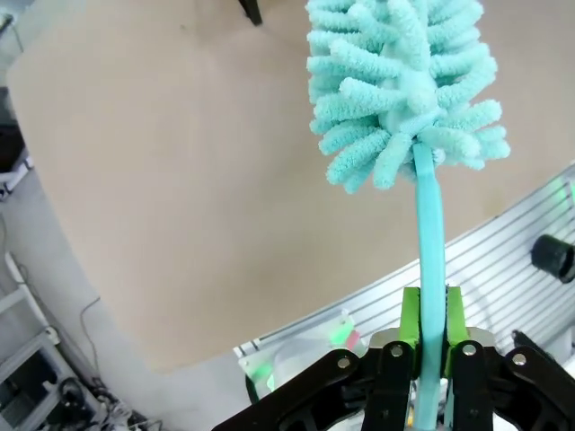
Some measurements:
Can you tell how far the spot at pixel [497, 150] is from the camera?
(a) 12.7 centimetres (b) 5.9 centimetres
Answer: a
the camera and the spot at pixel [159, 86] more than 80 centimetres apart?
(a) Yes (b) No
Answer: b
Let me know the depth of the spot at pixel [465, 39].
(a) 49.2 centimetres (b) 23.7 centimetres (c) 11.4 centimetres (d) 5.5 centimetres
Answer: c
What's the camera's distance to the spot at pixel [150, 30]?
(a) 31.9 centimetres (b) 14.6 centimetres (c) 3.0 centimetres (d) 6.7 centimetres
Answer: a
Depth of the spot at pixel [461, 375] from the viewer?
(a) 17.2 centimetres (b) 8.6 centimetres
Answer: b
